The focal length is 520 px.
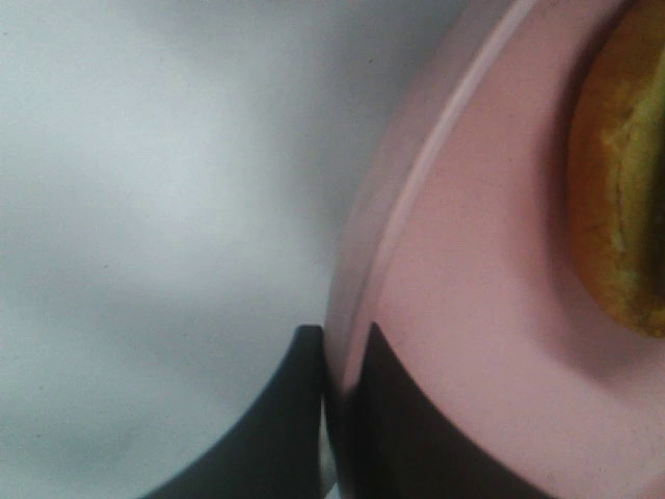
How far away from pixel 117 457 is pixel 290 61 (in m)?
0.165

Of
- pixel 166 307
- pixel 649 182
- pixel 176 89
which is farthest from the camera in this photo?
pixel 166 307

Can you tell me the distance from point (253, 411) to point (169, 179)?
0.118 metres

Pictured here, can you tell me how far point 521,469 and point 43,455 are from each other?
165 mm

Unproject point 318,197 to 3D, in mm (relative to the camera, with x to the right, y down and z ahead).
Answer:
(-6, -13, 207)

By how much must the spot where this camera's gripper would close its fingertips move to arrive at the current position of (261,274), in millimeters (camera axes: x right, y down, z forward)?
(-29, -14, 86)

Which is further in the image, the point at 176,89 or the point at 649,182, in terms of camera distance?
the point at 176,89

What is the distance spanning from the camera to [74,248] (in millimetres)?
174

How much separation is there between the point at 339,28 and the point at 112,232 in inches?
4.26

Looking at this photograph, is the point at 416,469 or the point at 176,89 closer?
the point at 416,469

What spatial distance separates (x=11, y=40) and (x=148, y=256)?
3.05 inches

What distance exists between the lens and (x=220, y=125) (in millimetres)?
183

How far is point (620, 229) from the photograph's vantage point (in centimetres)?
12.3

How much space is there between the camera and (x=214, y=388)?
213 millimetres

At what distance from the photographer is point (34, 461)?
0.190 m

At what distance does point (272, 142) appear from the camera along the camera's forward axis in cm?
19.3

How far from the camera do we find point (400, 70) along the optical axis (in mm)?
206

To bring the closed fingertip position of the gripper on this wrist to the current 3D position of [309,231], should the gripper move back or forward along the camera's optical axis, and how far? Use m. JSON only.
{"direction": "forward", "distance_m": 0.090}

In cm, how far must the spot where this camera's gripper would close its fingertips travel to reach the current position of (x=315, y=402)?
3.5

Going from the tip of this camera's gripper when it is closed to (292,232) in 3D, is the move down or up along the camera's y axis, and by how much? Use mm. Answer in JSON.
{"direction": "up", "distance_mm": 31}

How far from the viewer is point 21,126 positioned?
0.519 feet

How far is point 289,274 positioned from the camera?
21.2 cm

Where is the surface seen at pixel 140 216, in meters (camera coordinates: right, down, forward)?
(-0.066, -0.005, 0.180)

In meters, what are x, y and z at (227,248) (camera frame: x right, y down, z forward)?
(-0.040, 0.007, 0.197)

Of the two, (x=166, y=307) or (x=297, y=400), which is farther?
(x=166, y=307)

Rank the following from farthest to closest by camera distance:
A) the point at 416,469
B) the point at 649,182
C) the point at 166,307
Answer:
1. the point at 166,307
2. the point at 649,182
3. the point at 416,469

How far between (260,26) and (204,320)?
0.110 m
